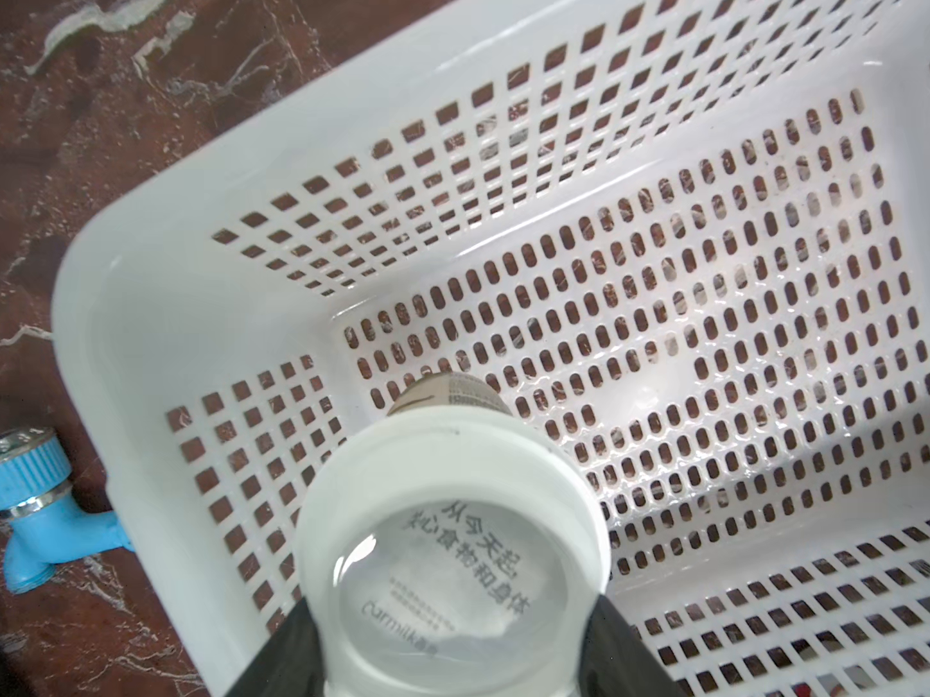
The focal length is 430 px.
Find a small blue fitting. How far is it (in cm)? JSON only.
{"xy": [11, 472], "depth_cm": 20.9}
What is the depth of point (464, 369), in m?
0.215
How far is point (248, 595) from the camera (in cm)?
14.1
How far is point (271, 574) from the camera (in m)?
0.152
